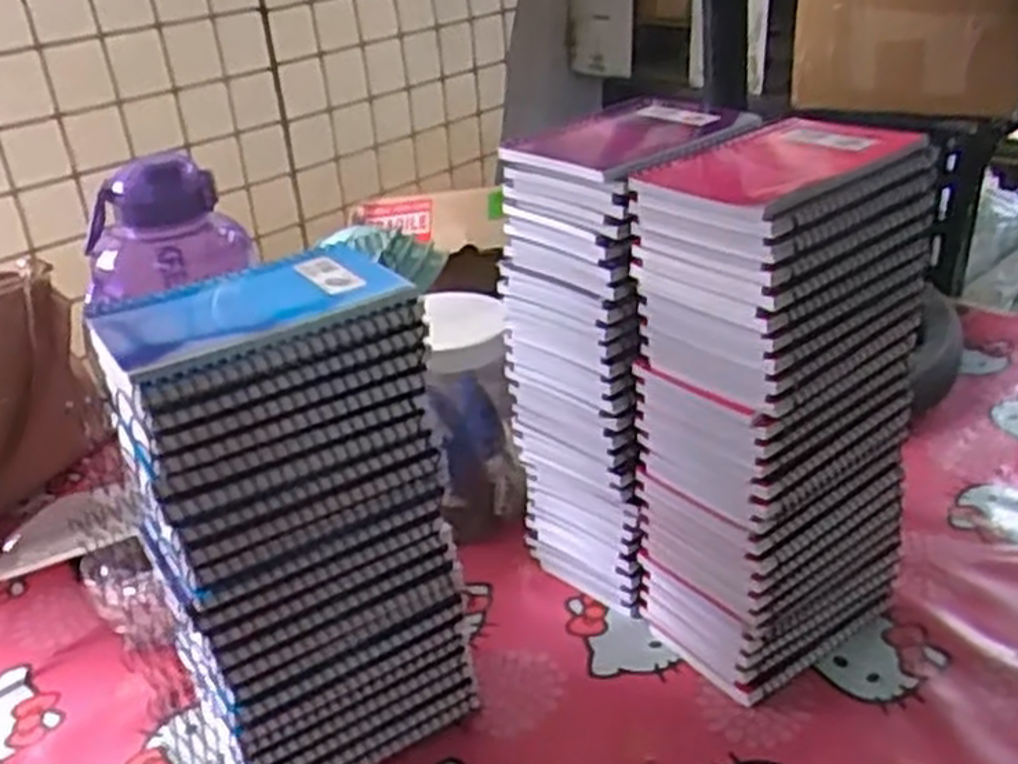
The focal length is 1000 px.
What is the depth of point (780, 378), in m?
0.510
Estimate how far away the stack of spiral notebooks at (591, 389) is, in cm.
62.6
